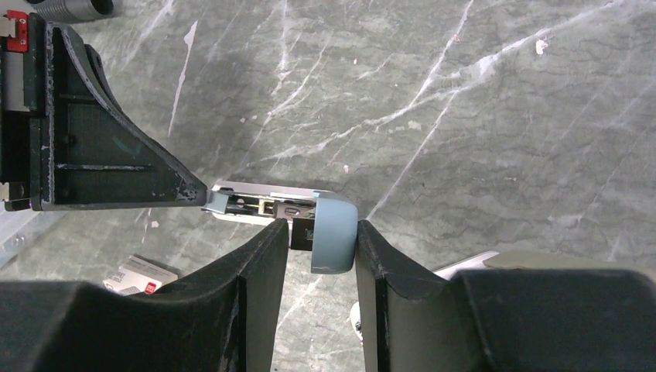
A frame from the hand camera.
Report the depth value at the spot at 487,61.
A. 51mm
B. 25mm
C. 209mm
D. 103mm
C
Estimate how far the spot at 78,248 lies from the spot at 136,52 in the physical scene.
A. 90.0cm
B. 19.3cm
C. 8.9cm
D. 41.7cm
B
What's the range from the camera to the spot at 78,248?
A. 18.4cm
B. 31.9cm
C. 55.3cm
B
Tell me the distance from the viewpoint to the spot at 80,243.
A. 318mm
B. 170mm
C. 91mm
A
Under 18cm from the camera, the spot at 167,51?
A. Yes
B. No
B
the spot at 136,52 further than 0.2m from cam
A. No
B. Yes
B
